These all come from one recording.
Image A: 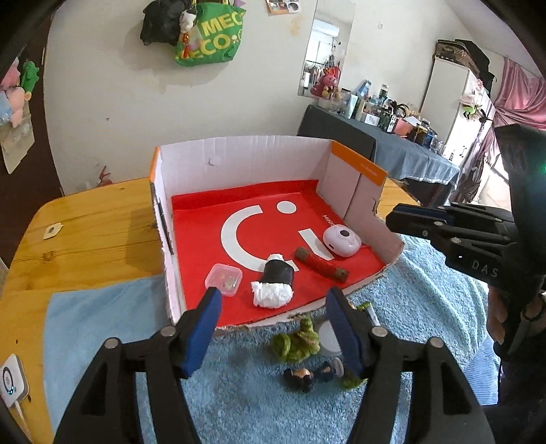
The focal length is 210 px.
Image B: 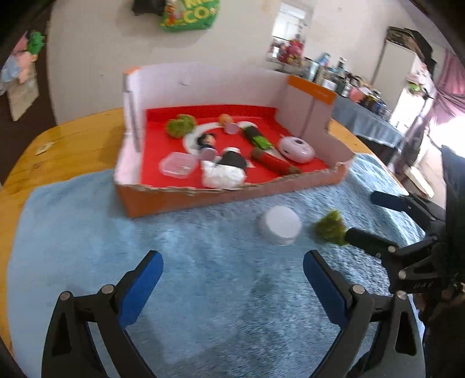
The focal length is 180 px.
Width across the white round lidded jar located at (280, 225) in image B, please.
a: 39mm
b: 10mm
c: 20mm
a
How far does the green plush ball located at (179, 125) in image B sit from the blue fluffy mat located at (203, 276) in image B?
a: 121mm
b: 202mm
b
